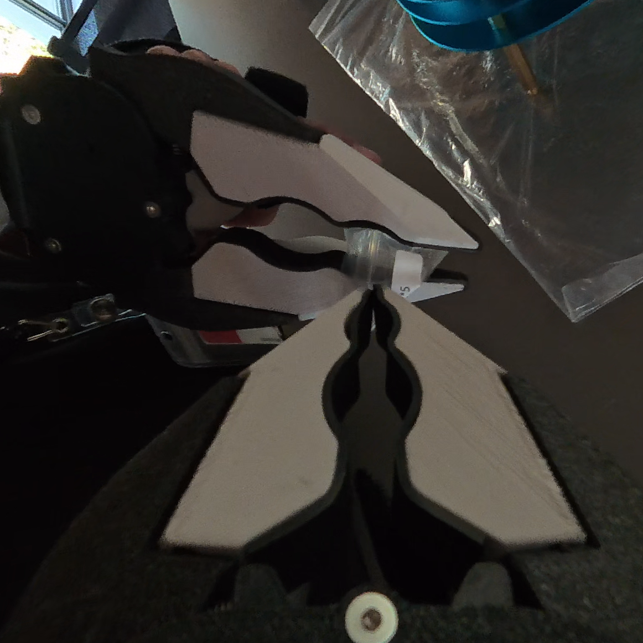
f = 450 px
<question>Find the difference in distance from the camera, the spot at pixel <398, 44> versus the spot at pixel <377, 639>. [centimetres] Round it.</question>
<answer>23cm</answer>
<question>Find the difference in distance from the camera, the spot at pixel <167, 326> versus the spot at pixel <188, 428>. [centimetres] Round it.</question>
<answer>18cm</answer>
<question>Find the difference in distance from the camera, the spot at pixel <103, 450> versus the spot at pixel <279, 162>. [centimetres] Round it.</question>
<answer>10cm</answer>
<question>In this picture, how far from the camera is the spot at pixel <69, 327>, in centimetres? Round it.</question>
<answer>25cm</answer>
